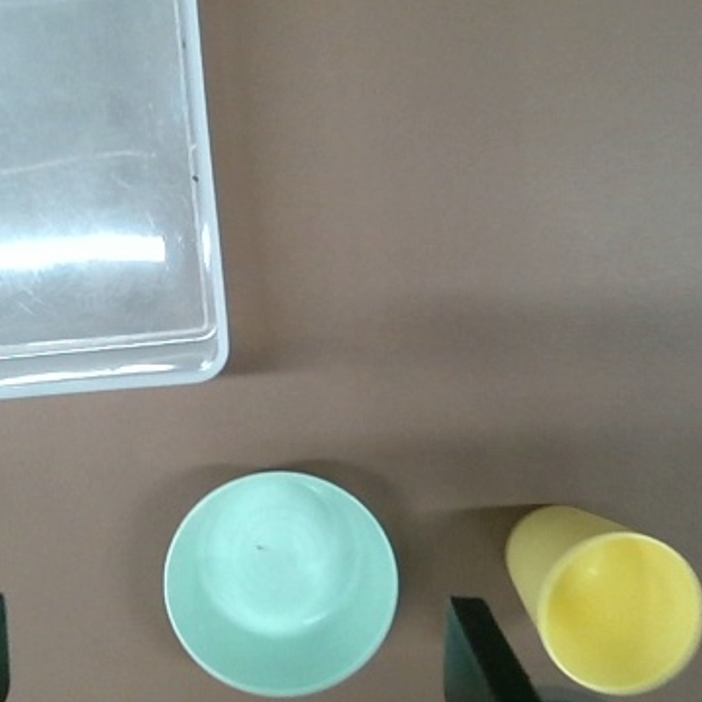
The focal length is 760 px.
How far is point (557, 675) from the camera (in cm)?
44.1
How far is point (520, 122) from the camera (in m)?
0.412
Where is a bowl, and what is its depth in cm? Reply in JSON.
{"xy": [281, 579], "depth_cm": 43.1}
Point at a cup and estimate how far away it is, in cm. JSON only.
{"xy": [604, 608], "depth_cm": 40.4}
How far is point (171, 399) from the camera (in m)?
0.425
